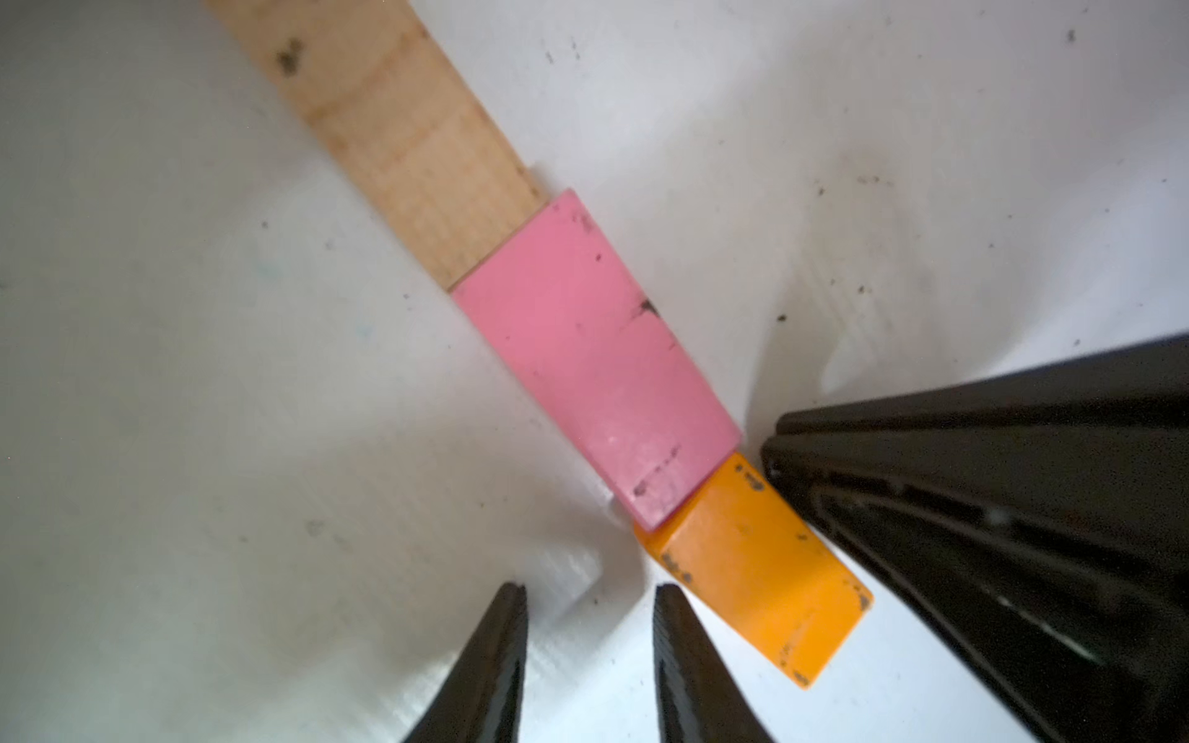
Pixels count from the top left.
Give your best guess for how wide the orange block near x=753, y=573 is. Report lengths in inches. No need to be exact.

1 inch.

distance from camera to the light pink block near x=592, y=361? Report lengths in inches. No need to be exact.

3 inches.

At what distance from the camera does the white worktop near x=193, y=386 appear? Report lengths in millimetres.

72 millimetres.

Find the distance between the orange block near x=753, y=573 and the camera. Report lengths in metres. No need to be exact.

0.09 metres.

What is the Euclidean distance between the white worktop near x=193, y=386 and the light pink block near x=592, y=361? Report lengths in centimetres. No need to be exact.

7 centimetres.

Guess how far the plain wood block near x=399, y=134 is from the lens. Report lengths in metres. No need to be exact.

0.07 metres.

